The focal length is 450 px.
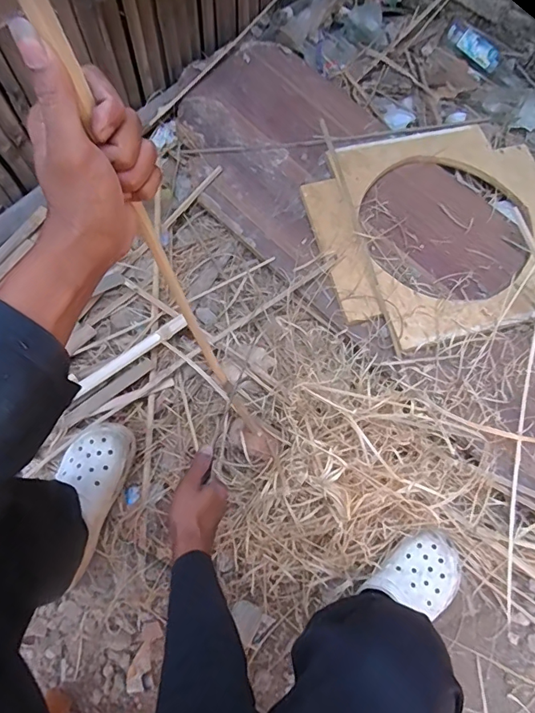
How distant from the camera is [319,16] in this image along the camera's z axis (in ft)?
3.406

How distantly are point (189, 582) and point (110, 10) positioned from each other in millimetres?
897

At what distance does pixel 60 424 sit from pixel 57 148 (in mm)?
571

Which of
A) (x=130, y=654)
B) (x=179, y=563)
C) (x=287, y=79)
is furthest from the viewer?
(x=287, y=79)

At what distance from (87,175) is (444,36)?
118.0cm

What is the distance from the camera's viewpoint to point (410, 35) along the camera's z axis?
1078mm

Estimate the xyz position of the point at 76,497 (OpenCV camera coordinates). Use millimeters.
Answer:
(-268, 197, 636)

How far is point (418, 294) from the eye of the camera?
812 millimetres

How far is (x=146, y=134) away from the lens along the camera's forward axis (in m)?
0.959

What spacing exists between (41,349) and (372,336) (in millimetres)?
600

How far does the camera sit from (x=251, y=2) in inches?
41.04

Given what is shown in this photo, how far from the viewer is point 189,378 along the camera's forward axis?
78.8 centimetres

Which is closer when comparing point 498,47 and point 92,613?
point 92,613

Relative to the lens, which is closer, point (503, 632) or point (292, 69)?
point (503, 632)

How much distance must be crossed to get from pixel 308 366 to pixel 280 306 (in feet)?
0.484

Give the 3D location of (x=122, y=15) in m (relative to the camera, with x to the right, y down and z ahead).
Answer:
(-0.257, -0.603, 0.802)

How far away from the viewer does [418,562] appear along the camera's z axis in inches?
26.53

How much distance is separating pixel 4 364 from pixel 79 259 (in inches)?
3.05

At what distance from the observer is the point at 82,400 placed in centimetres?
74.5

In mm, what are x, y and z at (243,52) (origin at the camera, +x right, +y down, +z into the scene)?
(-54, -681, 1014)

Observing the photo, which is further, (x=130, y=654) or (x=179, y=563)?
(x=130, y=654)

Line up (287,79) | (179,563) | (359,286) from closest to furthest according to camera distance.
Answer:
1. (179,563)
2. (359,286)
3. (287,79)

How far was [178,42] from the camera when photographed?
0.942m
